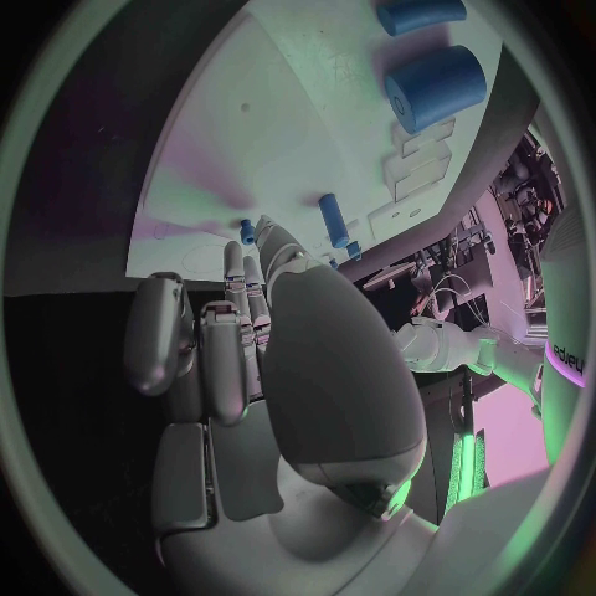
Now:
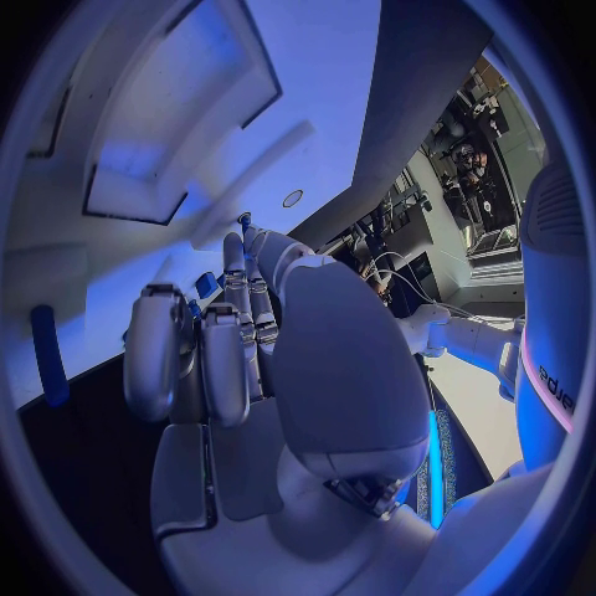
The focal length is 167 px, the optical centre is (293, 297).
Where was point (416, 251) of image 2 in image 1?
[476, 290]
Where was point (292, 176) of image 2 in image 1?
[419, 201]
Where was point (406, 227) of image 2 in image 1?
[469, 265]
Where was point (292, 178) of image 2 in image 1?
[418, 202]
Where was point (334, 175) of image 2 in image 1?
[431, 205]
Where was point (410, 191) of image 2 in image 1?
[475, 229]
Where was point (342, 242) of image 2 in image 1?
[405, 268]
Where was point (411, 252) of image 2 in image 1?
[472, 291]
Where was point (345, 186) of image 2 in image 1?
[432, 214]
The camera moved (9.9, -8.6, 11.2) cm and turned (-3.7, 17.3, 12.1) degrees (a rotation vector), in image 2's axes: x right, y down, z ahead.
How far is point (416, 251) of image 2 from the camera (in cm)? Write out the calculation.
In image 1: (476, 290)
Lens distortion: too large to triangulate
Depth by eye ≈ 123.1 cm
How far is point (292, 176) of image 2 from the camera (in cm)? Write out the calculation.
In image 1: (419, 201)
Lens distortion: too large to triangulate
Depth by eye ≈ 12.3 cm
